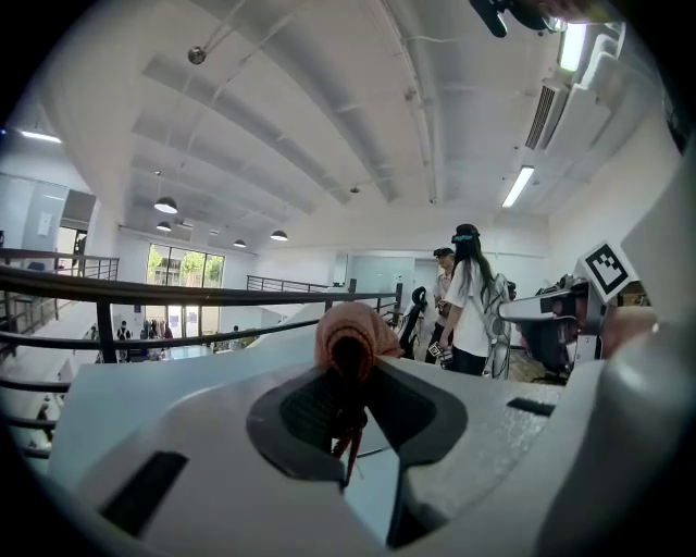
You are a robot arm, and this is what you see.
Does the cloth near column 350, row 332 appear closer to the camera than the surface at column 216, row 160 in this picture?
Yes.

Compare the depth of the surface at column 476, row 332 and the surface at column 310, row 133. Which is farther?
The surface at column 310, row 133.

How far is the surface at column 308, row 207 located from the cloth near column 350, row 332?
6.02 meters.

